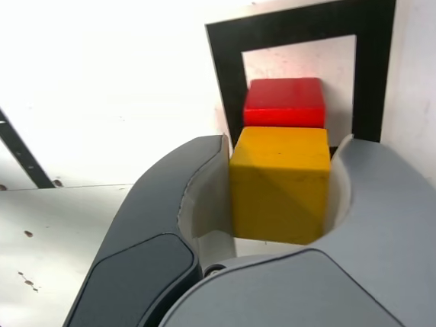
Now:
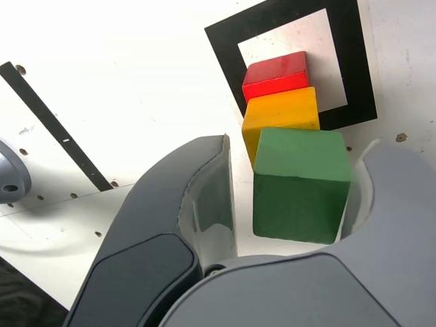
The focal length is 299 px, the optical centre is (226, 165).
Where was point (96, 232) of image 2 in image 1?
[26, 232]
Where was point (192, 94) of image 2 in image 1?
[174, 99]
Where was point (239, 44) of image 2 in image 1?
[244, 53]
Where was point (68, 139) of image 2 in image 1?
[4, 121]
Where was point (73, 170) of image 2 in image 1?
[5, 158]
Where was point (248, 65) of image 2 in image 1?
[250, 81]
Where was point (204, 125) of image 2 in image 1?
[182, 137]
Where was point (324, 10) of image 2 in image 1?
[353, 37]
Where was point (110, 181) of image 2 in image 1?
[52, 179]
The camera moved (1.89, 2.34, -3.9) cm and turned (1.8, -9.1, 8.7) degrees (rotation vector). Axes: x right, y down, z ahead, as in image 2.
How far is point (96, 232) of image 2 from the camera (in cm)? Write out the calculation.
In image 1: (26, 232)
Lens distortion: small
Without the rotation = (26, 232) rotated by (-1.8, 9.1, -8.7) degrees = (99, 260)
Shift in y = 260 - 232 = 28 px
Pixels from centre = 260 - 165 = 95 px
Depth = (focal length * move down - pixels from centre * move ahead) / shift = (299 * 2.34 - 95 * (-3.9)) / 28 = (699.66 - (-370.5)) / 28 = 1070.16 / 28 = 38.2 cm
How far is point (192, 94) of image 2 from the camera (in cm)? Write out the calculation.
In image 1: (174, 99)
Lens distortion: small
Without the rotation = (174, 99) rotated by (-1.8, 9.1, -8.7) degrees = (214, 115)
Shift in x = 214 - 192 = 22 px
Pixels from centre = 214 - 226 = -12 px
Depth = (focal length * move right - pixels from centre * move ahead) / shift = (299 * 1.89 - (-12) * (-3.9)) / 22 = (565.11 - 46.8) / 22 = 518.31 / 22 = 23.6 cm
